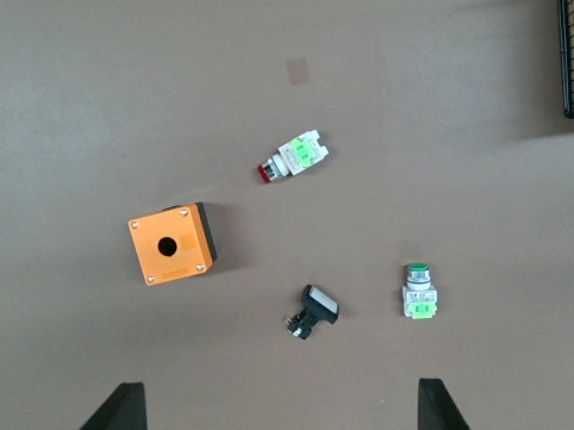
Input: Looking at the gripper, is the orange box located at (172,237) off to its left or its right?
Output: Left, that's it.
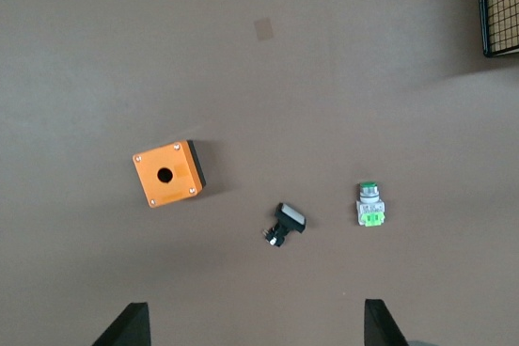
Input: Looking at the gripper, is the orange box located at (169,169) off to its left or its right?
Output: Left, that's it.
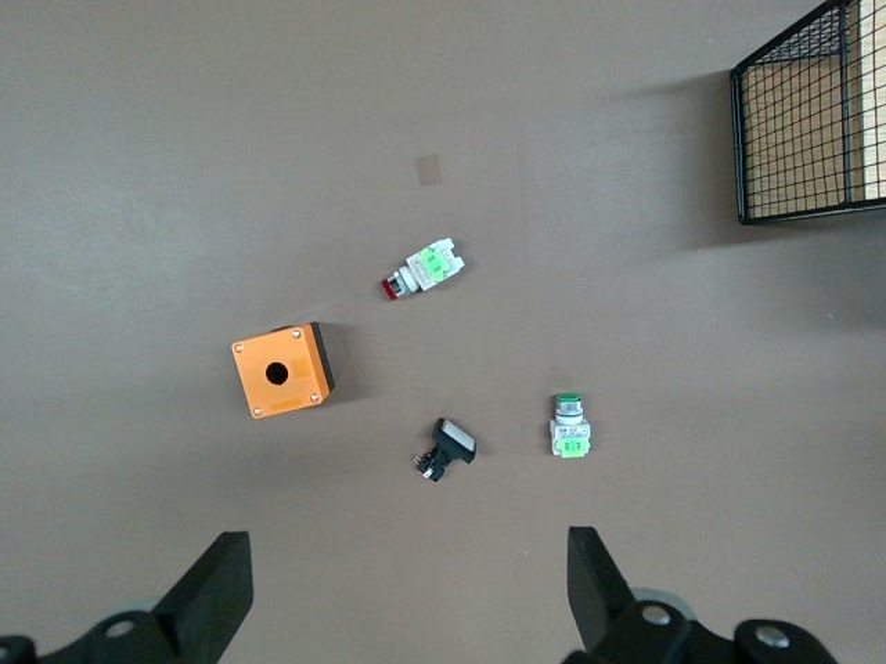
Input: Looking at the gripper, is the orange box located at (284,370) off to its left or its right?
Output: Left, that's it.
